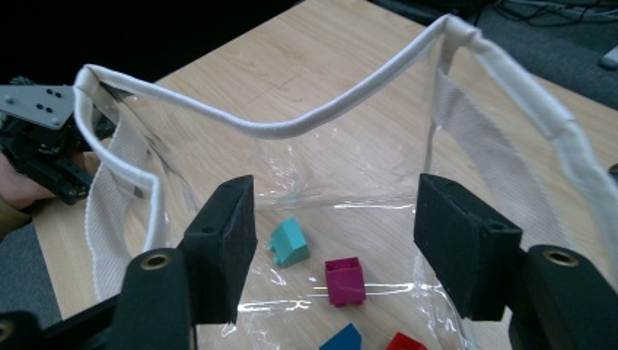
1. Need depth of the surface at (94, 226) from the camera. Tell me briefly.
I'd estimate 0.180m.
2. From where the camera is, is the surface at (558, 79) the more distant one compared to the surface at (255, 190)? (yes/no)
yes
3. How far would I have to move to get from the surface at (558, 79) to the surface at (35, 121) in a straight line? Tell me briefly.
They're about 1.631m apart.
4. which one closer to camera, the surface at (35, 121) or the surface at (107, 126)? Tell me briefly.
The surface at (35, 121) is nearer.
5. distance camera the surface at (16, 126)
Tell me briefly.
Its depth is about 0.290m.
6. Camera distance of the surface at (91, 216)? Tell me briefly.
About 0.183m.
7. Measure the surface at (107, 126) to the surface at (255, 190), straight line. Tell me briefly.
About 0.196m apart.
